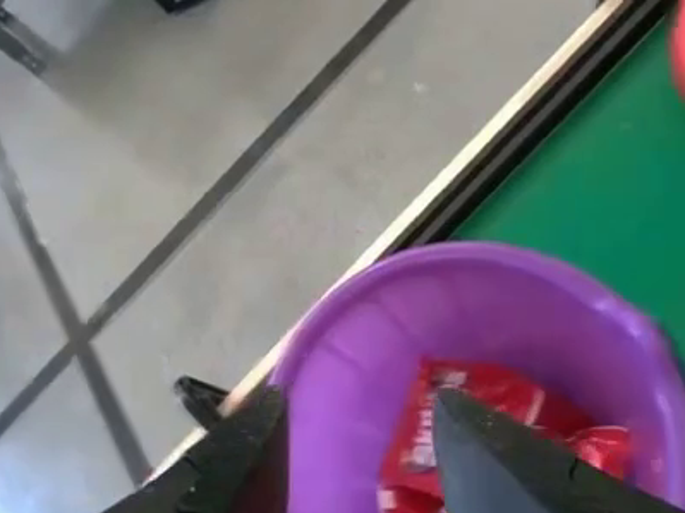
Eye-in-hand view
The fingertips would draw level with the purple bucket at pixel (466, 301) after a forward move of 5.8 in.
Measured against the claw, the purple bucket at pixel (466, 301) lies right.
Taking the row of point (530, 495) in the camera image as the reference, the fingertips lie above it.
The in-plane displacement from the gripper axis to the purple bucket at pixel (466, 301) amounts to 2.4 in right and 1.1 in down.
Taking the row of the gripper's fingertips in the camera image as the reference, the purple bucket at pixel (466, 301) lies above it.
